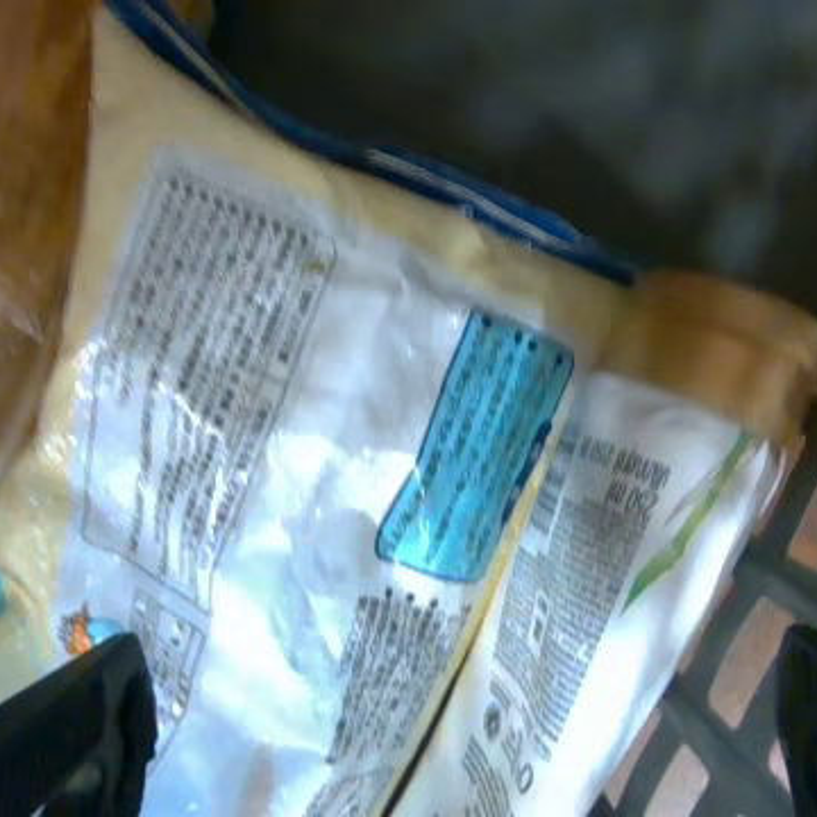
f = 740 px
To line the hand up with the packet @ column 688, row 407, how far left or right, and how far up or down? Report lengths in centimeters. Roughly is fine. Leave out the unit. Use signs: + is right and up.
5, 1

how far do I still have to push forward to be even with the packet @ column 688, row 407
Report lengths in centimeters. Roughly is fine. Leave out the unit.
7

